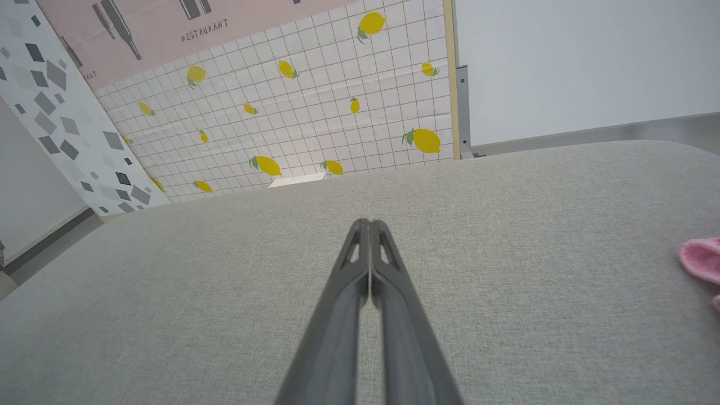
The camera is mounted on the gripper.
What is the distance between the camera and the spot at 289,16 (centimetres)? The spot at 289,16 sits about 76.1 centimetres away.
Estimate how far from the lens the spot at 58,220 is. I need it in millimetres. That's 1568 millimetres.
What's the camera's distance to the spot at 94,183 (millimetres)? About 1271 millimetres from the camera.
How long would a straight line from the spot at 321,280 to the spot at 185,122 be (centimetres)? It comes to 102.4 centimetres.
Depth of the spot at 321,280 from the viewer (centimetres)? The camera is 26.2 centimetres from the spot at 321,280.
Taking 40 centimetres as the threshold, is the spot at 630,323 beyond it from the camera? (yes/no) No
